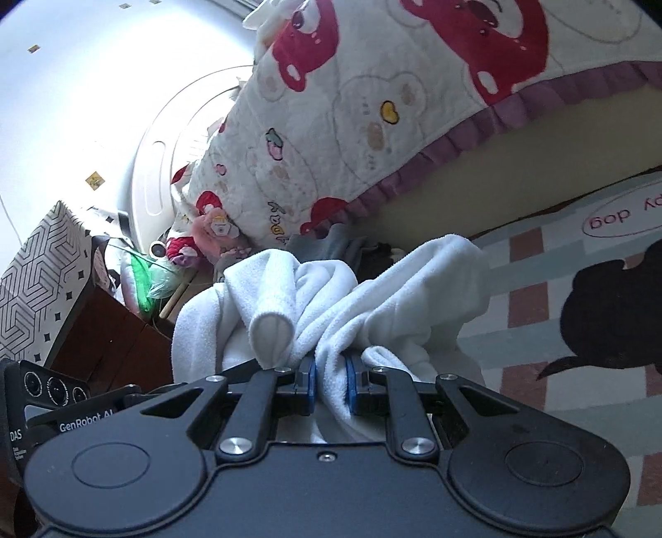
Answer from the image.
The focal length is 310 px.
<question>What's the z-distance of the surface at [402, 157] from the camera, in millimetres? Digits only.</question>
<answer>505</answer>
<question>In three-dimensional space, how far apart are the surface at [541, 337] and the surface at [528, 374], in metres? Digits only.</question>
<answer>0.055</answer>
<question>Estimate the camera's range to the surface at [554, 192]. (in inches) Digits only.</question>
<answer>16.6</answer>
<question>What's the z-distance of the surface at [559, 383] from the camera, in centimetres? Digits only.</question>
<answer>27.3</answer>
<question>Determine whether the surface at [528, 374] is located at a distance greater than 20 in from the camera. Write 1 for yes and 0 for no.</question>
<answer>0</answer>
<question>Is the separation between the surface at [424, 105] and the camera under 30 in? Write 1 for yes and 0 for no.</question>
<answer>1</answer>
